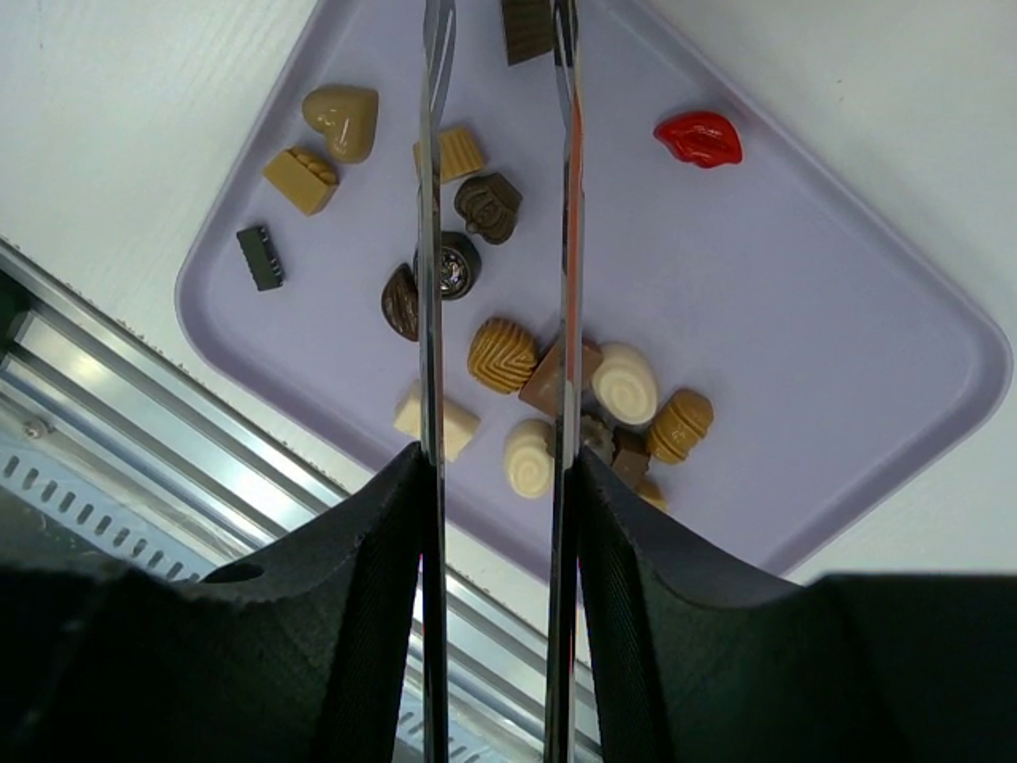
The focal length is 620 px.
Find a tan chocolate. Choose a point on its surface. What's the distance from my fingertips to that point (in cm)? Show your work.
Where the fingertips would meet: at (499, 456), depth ≈ 14.9 cm
Tan chocolate: at (684, 422), depth ≈ 26.9 cm
Forward = object depth − fingertip depth = 26.9 − 14.9 = 12.0 cm
Right of the fingertips ≈ 7.8 cm
Down from the fingertips ≈ 0.0 cm
Straight-line distance = √(forward² + right² + down²) = √(12.0² + 7.8² + 0.0²) = 14.3 cm
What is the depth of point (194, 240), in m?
0.257
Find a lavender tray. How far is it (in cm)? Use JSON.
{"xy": [768, 294], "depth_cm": 25.5}
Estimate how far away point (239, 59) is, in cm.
23.6
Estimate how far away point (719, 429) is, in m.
0.283
